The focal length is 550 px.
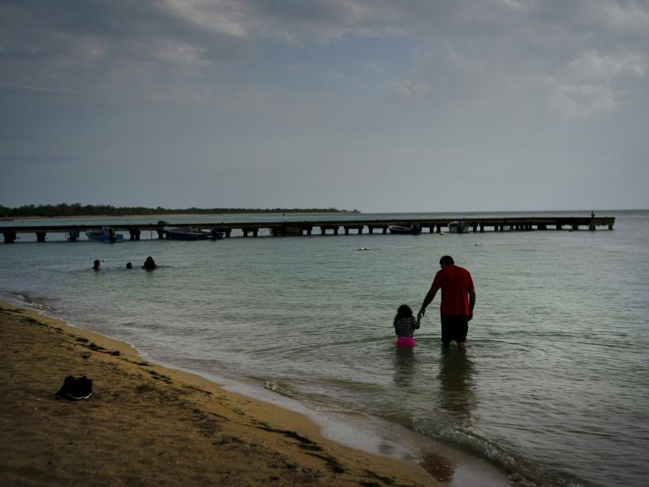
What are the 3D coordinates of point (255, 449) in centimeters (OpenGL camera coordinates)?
(-68, -202, -540)

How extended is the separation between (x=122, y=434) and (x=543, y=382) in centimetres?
667

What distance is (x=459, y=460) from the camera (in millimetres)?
5938

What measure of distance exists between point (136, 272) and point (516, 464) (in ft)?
94.1

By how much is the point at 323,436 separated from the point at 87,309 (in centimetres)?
1474

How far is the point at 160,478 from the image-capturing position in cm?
457

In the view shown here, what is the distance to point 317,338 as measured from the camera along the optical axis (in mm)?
13260

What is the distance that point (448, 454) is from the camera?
6107 mm

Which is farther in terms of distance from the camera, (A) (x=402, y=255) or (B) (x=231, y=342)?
(A) (x=402, y=255)

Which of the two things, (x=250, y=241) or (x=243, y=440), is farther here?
(x=250, y=241)

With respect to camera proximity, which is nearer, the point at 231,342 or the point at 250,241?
the point at 231,342

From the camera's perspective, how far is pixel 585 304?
1824 cm

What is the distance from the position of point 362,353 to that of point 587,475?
245 inches

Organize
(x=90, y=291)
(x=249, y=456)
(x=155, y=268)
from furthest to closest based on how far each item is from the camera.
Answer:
1. (x=155, y=268)
2. (x=90, y=291)
3. (x=249, y=456)

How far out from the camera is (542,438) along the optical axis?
6.56 metres

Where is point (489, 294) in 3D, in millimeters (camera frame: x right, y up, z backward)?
(6333, -1944, -21076)

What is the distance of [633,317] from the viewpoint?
15519 millimetres

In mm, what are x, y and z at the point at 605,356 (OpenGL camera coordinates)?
(5583, -2249, -10903)

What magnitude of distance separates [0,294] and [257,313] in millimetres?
12715

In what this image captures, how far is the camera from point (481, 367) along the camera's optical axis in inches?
397

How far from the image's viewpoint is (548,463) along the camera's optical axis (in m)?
5.89

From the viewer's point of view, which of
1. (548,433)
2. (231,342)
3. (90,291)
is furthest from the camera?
(90,291)

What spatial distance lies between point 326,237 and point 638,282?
56.3 meters
